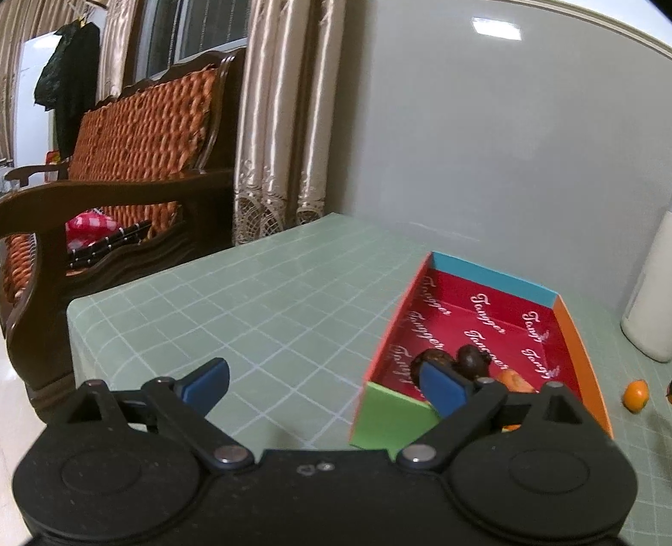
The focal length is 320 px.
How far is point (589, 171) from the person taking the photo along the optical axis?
41.3 centimetres

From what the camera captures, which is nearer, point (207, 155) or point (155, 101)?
point (207, 155)

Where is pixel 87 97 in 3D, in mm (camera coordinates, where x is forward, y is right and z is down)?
(1313, -1546, -1130)

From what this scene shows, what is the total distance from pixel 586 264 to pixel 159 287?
2.225 feet

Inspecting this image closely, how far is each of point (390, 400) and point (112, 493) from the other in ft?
0.453

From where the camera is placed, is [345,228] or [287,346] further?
[345,228]

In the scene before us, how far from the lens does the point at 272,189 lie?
62.5 centimetres

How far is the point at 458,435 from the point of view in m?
0.064

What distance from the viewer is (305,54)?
54.5 cm

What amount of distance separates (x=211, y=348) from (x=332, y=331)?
0.369ft

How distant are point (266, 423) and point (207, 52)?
99.9cm

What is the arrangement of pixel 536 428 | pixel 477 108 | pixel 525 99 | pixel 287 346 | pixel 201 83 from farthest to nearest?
pixel 201 83, pixel 477 108, pixel 525 99, pixel 287 346, pixel 536 428

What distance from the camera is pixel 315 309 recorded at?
32.9 centimetres

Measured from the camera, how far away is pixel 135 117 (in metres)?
0.902

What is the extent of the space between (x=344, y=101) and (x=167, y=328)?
610 millimetres

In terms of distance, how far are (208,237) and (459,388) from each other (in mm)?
753

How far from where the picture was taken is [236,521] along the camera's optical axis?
3.9 centimetres

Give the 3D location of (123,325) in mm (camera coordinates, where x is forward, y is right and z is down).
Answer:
(250, -199, 47)

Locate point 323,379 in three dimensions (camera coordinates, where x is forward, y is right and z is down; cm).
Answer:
(23.7, -1.0, 8.2)

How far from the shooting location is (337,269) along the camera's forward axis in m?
0.425

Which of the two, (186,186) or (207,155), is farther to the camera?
(207,155)

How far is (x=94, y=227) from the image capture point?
0.673 m

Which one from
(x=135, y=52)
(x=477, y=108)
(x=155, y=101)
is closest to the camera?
(x=477, y=108)
